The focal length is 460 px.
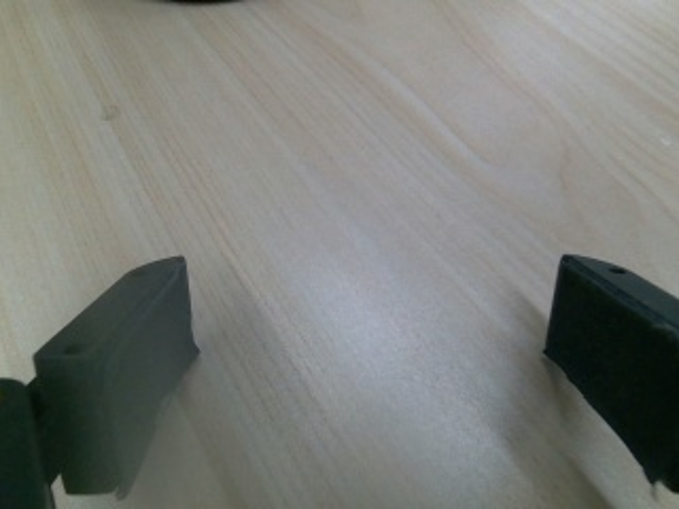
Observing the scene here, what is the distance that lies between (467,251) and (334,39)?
8.8cm

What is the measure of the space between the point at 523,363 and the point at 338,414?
4.2 cm

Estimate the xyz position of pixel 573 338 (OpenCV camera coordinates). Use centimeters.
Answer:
(4.1, 1.5, 8.2)

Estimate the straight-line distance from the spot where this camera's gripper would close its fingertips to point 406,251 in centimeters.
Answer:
1.2

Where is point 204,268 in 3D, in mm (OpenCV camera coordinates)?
(-33, 3, 112)

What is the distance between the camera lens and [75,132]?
13.3 cm

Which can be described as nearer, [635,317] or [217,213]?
[635,317]

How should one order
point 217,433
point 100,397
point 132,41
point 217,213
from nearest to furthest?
1. point 100,397
2. point 217,433
3. point 217,213
4. point 132,41

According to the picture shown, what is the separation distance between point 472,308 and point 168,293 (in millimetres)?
67

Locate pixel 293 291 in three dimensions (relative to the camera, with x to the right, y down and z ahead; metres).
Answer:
(-0.011, 0.009, 0.109)

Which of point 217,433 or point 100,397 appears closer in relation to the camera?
point 100,397

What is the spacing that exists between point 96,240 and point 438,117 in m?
0.100

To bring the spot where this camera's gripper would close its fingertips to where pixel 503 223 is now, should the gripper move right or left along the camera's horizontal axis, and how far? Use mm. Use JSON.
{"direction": "right", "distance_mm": 35}

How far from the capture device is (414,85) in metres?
0.143

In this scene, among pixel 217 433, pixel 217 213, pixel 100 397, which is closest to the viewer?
pixel 100 397

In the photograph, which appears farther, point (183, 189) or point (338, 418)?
point (183, 189)

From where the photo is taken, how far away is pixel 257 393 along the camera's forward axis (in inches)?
3.84

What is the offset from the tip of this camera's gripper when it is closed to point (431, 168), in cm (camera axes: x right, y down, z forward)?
(1.9, -3.0, 1.5)

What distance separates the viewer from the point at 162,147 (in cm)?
13.0

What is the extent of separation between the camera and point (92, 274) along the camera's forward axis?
110mm

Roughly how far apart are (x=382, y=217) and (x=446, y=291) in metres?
0.025

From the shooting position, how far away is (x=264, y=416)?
0.312 ft

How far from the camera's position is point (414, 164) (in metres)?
0.128

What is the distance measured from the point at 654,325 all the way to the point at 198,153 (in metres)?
0.112

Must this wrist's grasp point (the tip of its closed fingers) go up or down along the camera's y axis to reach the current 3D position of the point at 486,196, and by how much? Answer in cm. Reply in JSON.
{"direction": "up", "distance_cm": 2.2}

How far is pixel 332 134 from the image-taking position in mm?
133

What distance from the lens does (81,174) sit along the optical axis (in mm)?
125
